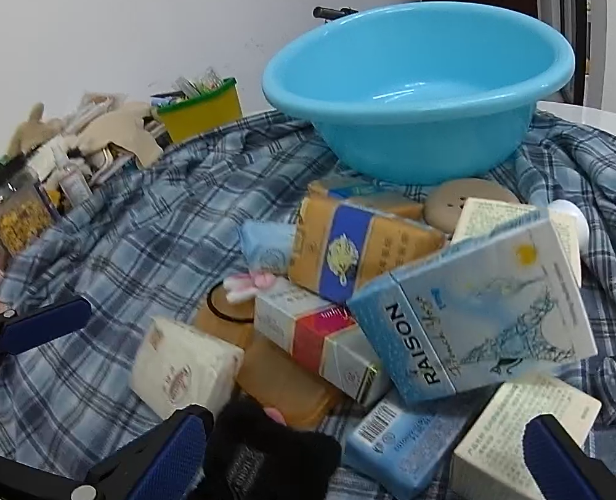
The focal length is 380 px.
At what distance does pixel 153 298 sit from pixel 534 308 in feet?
0.94

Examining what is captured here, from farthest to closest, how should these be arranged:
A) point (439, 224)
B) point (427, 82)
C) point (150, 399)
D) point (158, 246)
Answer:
point (427, 82) > point (158, 246) > point (439, 224) > point (150, 399)

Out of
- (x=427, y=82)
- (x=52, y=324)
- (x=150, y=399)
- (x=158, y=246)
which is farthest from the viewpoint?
(x=427, y=82)

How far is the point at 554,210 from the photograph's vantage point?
0.21 m

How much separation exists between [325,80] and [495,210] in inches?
12.74

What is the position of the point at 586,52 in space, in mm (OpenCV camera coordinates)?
(1704, -1393, 1721)

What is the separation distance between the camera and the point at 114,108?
0.71m

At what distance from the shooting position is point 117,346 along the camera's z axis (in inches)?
11.08

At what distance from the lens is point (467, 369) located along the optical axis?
0.13 meters

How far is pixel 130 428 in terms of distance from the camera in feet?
0.71

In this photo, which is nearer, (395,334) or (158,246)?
(395,334)

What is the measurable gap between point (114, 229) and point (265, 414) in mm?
353

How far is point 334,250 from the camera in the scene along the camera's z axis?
20.7cm

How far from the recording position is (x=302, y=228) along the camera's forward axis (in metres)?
0.23

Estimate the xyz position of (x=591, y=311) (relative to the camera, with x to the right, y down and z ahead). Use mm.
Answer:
(178, 33, 189)

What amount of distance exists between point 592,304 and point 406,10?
41.7cm

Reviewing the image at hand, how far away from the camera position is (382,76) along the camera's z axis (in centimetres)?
45.7

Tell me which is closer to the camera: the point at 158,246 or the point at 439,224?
the point at 439,224

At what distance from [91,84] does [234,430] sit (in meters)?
0.87

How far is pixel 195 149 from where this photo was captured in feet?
1.81

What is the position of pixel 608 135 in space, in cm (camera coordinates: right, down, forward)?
(32.8, -14.7, 31.5)

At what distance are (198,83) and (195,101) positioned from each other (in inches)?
1.41

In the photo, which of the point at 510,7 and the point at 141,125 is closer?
the point at 141,125
